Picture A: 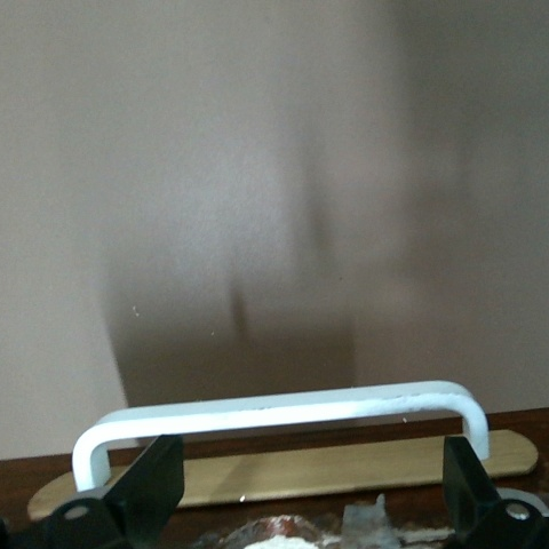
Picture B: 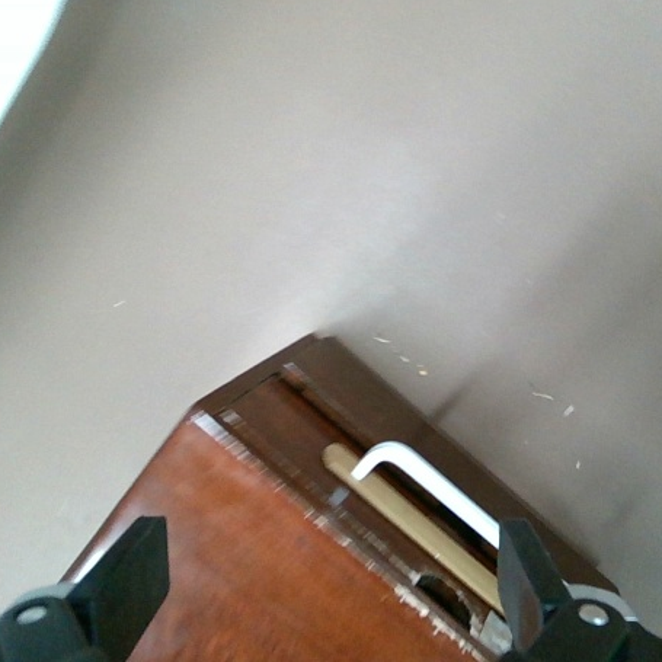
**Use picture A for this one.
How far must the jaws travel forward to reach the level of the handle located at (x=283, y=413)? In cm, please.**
1.0 cm

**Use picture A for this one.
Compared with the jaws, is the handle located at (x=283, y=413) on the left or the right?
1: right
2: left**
2

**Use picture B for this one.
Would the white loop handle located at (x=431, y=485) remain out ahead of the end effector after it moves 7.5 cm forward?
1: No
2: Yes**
2

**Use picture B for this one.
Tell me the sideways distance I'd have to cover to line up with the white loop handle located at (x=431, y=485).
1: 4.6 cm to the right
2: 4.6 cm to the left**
1

